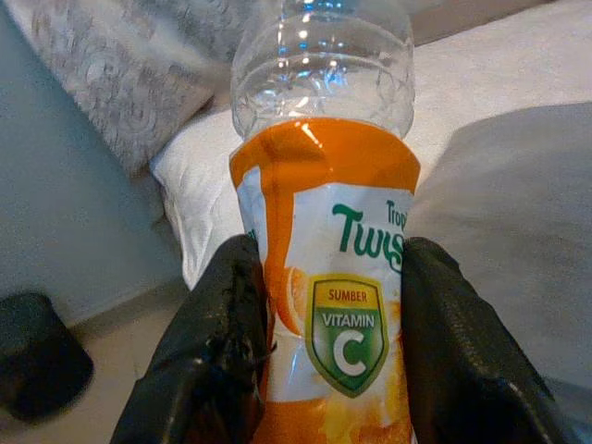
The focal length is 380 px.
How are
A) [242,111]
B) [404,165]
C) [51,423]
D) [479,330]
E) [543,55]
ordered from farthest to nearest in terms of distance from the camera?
[51,423], [543,55], [242,111], [404,165], [479,330]

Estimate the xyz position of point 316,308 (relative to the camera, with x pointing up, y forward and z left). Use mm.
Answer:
(-17, 72, -4)

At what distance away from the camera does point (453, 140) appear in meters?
0.500

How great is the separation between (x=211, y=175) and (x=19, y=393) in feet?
2.626

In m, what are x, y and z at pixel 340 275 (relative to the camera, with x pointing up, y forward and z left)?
(-0.011, 0.074, -0.009)

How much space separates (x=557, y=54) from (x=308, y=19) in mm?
740

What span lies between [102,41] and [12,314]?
74.8cm

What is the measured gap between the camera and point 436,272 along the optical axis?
0.246 feet

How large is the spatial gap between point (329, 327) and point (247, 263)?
2.1cm

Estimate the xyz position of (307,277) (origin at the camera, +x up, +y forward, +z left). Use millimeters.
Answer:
(-12, 73, -2)

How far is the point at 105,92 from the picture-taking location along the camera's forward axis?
63.7cm

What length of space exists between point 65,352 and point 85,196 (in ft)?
1.265

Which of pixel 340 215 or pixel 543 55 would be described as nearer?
pixel 340 215

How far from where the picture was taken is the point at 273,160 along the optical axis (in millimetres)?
79

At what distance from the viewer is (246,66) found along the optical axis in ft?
0.351

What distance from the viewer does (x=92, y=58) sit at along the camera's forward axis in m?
0.627

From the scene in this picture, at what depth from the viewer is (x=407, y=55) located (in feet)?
0.367

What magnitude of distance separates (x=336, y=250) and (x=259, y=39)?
0.068 m

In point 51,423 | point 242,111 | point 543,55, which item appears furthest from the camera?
point 51,423

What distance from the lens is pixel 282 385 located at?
0.070m

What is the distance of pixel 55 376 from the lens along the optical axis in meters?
0.926

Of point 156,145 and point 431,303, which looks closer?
point 431,303
